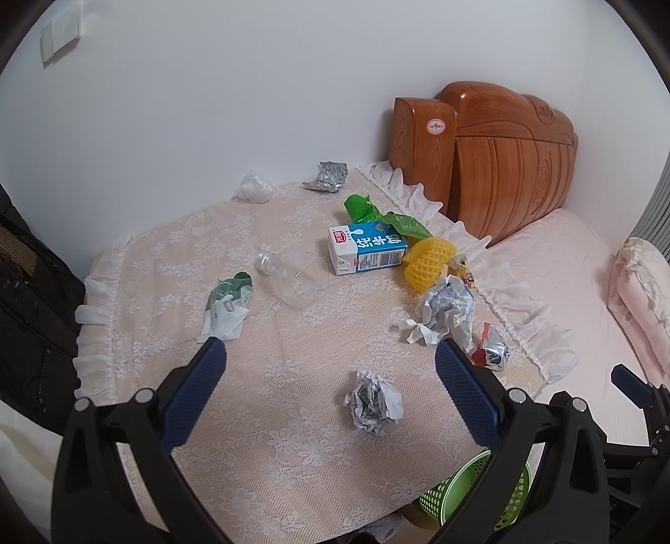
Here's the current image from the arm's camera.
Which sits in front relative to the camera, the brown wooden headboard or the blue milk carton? the blue milk carton
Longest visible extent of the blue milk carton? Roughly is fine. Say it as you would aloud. one hundred thirteen millimetres
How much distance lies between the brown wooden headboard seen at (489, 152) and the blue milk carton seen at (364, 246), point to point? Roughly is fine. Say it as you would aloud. five hundred thirty-four millimetres
